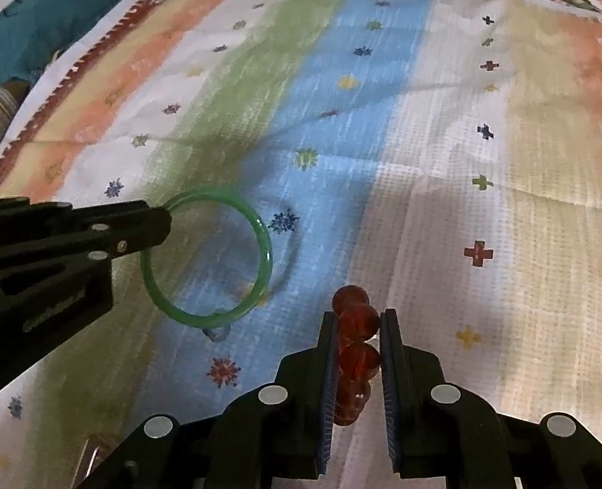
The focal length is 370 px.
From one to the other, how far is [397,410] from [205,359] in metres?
0.186

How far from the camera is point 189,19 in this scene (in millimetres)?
513

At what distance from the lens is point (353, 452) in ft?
0.621

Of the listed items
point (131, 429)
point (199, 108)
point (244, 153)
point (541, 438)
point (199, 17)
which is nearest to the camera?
point (541, 438)

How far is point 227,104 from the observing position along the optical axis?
367 millimetres

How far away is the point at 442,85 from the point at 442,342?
24.9 cm

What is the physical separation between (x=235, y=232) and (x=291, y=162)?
7.6cm

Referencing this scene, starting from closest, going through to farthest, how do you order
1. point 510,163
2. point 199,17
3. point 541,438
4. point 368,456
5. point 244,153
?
point 541,438 → point 368,456 → point 510,163 → point 244,153 → point 199,17

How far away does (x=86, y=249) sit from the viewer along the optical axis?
117 mm

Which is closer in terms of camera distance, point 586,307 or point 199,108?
point 586,307

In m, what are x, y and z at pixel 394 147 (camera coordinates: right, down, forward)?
(0.074, -0.079, 0.289)

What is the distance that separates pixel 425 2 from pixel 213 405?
0.525 m

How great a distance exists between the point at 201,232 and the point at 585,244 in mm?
293

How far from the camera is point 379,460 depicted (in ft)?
0.601

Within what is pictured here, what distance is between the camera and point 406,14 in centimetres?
40.3

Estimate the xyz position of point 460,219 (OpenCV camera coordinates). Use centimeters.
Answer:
(11.1, -1.8, 24.4)

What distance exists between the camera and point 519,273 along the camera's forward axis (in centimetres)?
21.4

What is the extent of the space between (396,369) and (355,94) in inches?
12.09

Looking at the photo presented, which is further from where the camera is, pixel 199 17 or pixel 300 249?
pixel 199 17

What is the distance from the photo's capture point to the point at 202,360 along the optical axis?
0.236m

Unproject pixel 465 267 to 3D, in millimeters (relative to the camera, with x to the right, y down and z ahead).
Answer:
(107, 16, 226)

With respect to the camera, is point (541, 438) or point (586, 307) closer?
point (541, 438)

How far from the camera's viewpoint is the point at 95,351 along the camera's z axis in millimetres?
249
